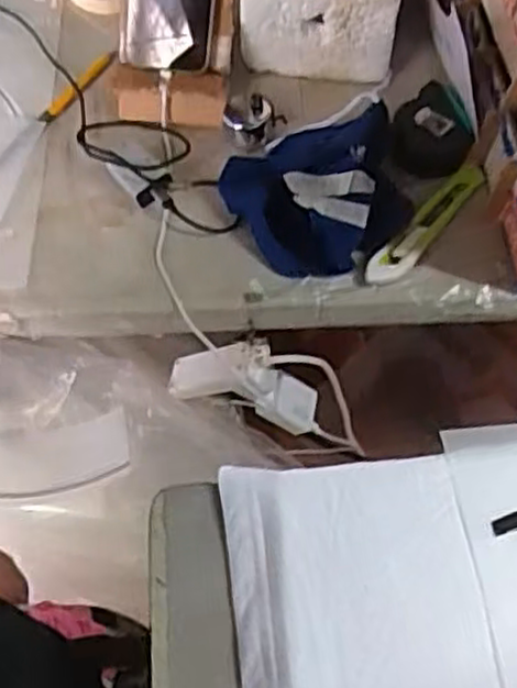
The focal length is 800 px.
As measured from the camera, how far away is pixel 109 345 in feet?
2.904

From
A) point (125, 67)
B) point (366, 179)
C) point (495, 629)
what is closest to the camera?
point (495, 629)

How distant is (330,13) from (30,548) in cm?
56.8

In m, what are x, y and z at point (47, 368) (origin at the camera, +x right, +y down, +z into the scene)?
(-0.215, 0.025, 0.813)

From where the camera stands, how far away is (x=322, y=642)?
421 mm

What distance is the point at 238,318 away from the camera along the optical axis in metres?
0.682

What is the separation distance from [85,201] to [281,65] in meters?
0.238

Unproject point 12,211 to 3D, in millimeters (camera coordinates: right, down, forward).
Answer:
(-218, -117, 704)

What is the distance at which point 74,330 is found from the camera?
2.229 ft

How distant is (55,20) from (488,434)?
0.631 meters

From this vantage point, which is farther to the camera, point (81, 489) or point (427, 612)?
point (81, 489)

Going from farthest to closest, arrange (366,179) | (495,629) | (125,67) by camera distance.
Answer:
(125,67)
(366,179)
(495,629)

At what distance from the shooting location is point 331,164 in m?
0.670

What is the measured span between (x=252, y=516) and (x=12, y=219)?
38.6 centimetres

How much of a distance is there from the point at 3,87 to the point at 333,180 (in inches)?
14.27

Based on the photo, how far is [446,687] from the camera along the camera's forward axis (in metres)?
0.408

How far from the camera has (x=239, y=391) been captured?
807 millimetres

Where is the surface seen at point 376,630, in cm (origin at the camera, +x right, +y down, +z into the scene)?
(6.1, 14.9, 42.1)

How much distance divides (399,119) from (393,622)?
1.507ft

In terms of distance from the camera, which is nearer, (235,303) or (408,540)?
(408,540)

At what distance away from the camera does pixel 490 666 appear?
1.357ft

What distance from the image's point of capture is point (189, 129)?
0.759m

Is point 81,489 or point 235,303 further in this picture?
point 81,489
